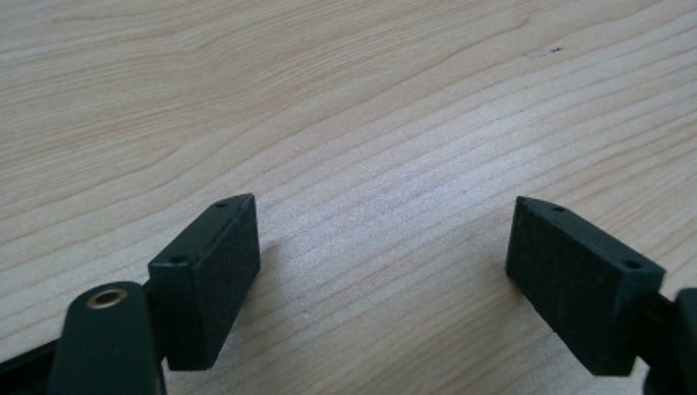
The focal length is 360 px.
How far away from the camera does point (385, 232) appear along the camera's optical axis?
157 mm

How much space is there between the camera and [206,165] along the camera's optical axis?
0.530ft

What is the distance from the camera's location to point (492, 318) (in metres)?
0.143

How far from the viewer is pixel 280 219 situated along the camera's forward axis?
0.152 meters

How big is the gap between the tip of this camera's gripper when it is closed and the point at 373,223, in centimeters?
4.5

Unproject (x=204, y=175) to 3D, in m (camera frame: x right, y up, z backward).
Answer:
(-0.065, 0.010, -0.161)

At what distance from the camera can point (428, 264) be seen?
0.152 metres

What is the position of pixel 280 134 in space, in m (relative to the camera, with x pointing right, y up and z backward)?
(-0.034, 0.032, -0.179)

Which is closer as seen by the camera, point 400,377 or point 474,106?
point 400,377

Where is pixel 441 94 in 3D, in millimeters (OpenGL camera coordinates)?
(49, 54, -188)

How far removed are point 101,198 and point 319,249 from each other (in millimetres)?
96

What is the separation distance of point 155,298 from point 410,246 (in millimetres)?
109

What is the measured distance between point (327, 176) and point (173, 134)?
0.245 ft

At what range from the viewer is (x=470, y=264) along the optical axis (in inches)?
5.98

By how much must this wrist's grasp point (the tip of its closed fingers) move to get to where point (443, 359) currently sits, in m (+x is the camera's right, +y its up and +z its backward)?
(0.026, -0.053, -0.019)

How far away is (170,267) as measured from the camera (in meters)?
0.064

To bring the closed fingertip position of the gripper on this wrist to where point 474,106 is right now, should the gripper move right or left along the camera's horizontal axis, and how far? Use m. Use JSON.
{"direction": "right", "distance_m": 0.056}

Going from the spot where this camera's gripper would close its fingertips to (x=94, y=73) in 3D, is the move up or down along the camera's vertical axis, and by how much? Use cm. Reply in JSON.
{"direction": "up", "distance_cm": 7.1}

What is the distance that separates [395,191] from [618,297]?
0.102 meters

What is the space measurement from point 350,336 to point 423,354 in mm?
28

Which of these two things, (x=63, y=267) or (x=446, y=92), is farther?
(x=446, y=92)

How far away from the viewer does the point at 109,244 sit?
0.142 meters

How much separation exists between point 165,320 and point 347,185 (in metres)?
0.108

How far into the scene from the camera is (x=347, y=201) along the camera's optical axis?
162 millimetres

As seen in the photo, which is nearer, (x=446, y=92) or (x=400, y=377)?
(x=400, y=377)
